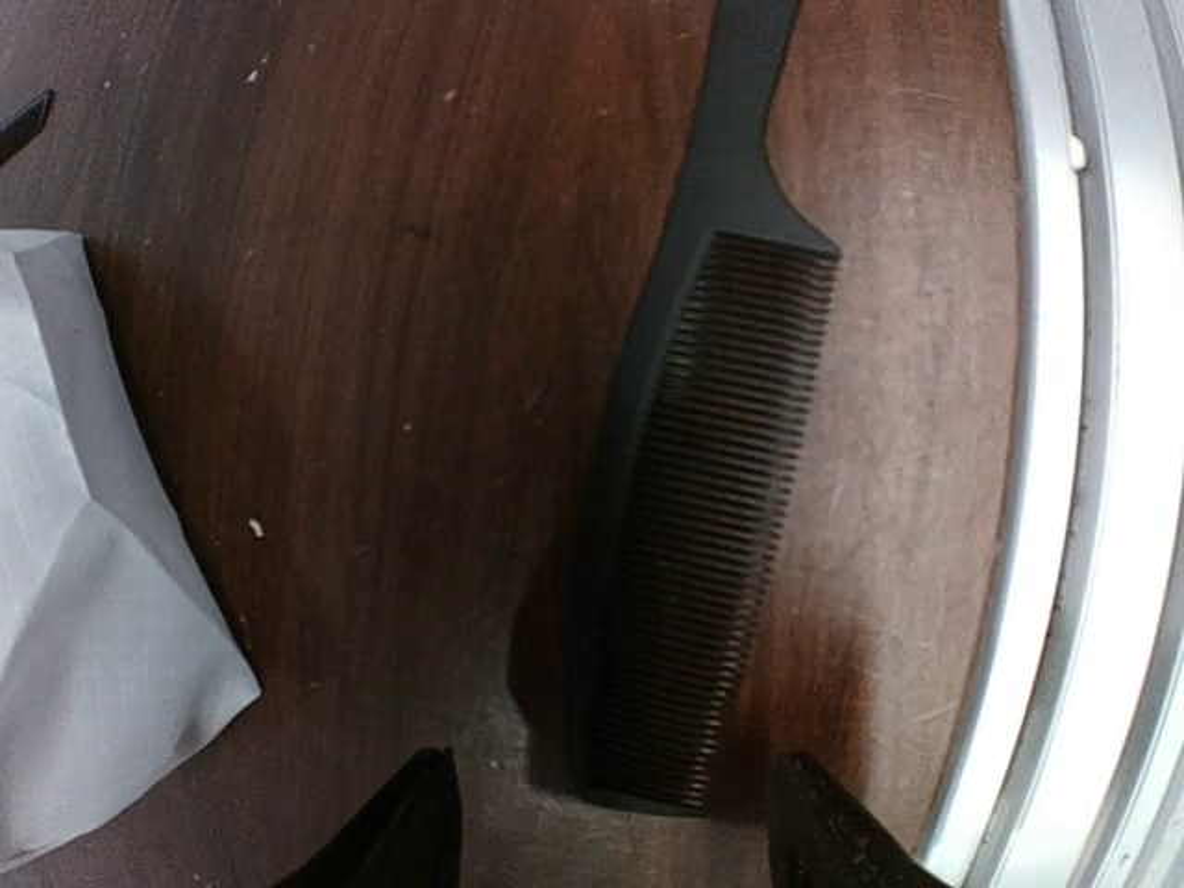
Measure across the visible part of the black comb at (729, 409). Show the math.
Actual size ~ 3.5 cm
Edges: (613, 383), (804, 426)
Apparent size = sqrt((804 - 613)**2 + (426 - 383)**2) = 196 px
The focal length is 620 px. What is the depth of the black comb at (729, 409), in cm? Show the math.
Distance from the camera = focal length * actual size / apparent size = 620 * 3.5 / 196 = 11.1 cm
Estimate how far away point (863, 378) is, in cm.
10.2
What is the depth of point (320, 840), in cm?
12.9
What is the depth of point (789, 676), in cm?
10.6
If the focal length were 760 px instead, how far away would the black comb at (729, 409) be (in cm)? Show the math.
Distance from the camera = focal length * actual size / apparent size = 760 * 3.5 / 196 = 13.6 cm
